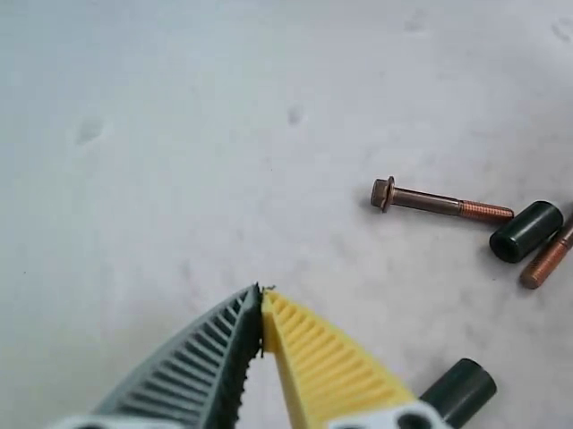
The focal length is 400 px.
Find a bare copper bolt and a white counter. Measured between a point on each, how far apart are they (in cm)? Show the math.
Bare copper bolt: pixel (439, 202), depth ≈ 21.3 cm
White counter: pixel (179, 133), depth ≈ 26.8 cm
Difference across the image ≈ 15.9 cm
Depth difference = 26.8 - 21.3 = 5.5 cm
Straight-line distance = sqrt(difference across the image^2 + depth difference^2) = sqrt(15.9^2 + 5.5^2) = 16.8 cm
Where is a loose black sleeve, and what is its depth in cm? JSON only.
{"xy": [461, 389], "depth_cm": 16.2}
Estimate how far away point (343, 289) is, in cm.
19.7
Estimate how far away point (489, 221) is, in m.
0.21
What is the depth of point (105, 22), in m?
0.35
